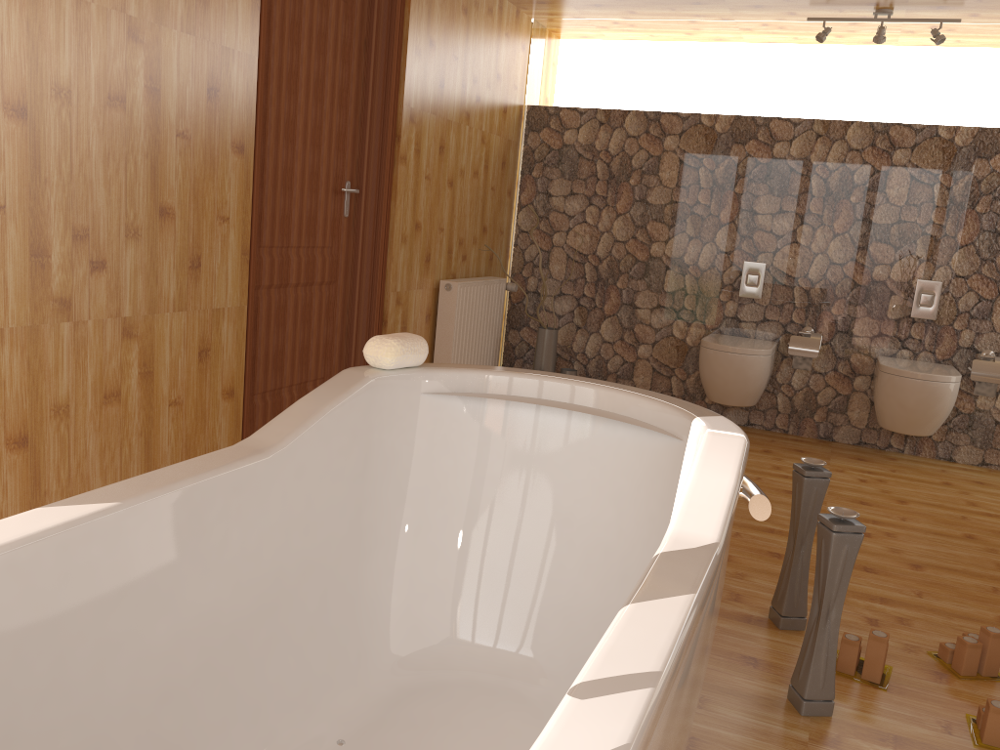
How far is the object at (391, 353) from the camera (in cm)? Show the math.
Edges: (363, 354), (428, 346)
True size ≈ 14.7 cm
Size in pixels = √((428 - 363)² + (354 - 346)²) = 65 px
Focal length ≈ 870 px
Depth = focal length · true size / size in pixels = 870 · 14.7 / 65 = 196.8 cm
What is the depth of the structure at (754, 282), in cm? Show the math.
Edges: (755, 262), (750, 298)
True size ≈ 20.2 cm
Size in pixels = √((755 - 750)² + (298 - 262)²) = 36 px
Depth = focal length · true size / size in pixels = 870 · 20.2 / 36 = 488.2 cm
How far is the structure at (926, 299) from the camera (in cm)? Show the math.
Edges: (930, 280), (923, 318)
True size ≈ 20.4 cm
Size in pixels = √((930 - 923)² + (318 - 280)²) = 39 px
Depth = focal length · true size / size in pixels = 870 · 20.4 / 39 = 455.1 cm
